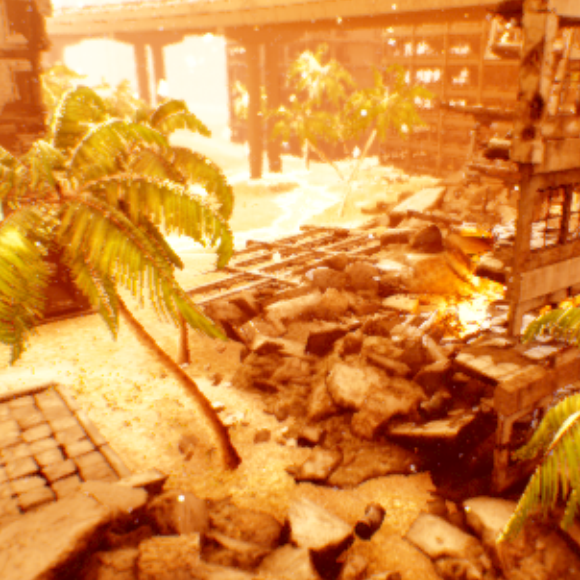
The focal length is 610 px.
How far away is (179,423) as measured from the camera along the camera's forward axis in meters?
21.3

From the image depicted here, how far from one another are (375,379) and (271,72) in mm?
60519

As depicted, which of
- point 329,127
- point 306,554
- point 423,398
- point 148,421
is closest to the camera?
point 306,554

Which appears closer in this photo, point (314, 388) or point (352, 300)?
point (314, 388)

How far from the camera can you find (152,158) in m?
23.3

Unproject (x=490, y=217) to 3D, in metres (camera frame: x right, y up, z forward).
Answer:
(11.11, 3.98, 32.59)

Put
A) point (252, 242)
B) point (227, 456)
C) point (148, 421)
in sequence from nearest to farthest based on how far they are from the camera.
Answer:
point (227, 456)
point (148, 421)
point (252, 242)

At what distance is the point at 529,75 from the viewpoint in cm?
1222

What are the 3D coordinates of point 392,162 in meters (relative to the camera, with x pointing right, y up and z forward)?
(12.67, 15.45, 72.53)

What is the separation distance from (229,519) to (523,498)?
9.42 meters

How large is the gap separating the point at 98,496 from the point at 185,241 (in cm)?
3996

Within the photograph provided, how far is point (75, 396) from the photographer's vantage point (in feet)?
77.0

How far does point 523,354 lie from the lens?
1658 cm

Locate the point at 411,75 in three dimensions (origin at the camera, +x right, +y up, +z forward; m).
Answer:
(13.86, 23.94, 66.78)

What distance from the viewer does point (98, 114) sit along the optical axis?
77.6 feet

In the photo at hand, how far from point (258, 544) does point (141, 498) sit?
3.23 m

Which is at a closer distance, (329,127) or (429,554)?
(429,554)

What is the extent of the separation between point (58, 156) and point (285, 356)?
12.4 metres

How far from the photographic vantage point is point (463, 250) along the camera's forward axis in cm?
3099

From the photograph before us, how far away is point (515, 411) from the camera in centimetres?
1505

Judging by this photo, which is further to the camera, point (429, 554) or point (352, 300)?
point (352, 300)

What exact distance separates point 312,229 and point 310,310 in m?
18.4

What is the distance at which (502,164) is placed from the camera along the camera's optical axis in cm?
3182
